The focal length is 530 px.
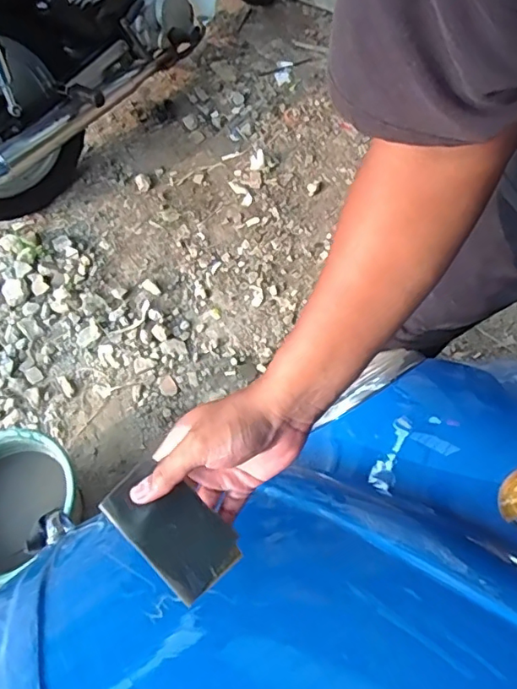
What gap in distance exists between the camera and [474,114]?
0.315m

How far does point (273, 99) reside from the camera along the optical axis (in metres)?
1.777

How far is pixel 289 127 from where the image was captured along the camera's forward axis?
172.0 centimetres

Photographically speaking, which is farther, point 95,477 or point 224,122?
point 224,122

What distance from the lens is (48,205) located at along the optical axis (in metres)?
1.605

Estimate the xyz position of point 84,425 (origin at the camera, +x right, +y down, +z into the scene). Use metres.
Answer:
(-0.437, 0.203, 1.335)

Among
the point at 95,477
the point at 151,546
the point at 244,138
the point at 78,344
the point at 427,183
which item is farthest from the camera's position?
the point at 244,138

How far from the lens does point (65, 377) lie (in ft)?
4.551

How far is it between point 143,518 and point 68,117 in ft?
4.131

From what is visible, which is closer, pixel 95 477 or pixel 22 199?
pixel 95 477

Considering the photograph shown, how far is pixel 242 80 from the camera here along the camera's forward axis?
1.804 metres

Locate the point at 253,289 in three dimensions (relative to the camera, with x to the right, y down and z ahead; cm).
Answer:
(-1.3, -15.7, 150.0)

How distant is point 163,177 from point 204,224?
21.9cm

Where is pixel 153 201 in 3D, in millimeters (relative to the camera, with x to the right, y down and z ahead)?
(-322, -439, 1625)

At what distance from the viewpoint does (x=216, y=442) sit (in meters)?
0.437

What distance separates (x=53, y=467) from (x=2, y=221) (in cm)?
78.6

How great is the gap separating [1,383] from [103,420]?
293mm

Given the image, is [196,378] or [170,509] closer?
[170,509]

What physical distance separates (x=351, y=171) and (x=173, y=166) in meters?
0.558

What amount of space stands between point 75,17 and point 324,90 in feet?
2.659

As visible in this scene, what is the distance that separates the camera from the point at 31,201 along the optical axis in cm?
156.6

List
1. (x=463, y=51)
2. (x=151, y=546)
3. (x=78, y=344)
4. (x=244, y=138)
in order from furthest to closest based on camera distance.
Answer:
(x=244, y=138) > (x=78, y=344) > (x=151, y=546) > (x=463, y=51)

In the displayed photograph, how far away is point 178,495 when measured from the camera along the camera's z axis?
18.66 inches
